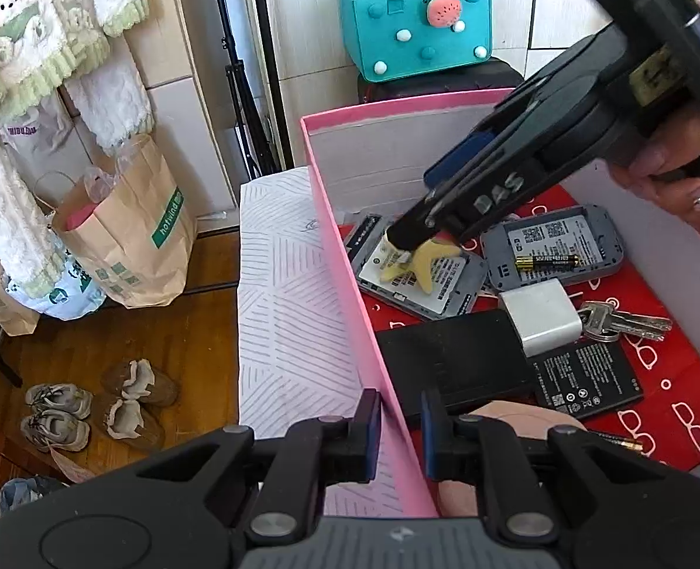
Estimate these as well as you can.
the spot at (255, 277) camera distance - 32.8 centimeters.
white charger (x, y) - (539, 319)
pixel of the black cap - Not in the image.
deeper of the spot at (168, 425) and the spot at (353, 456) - The spot at (168, 425).
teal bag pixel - (418, 23)
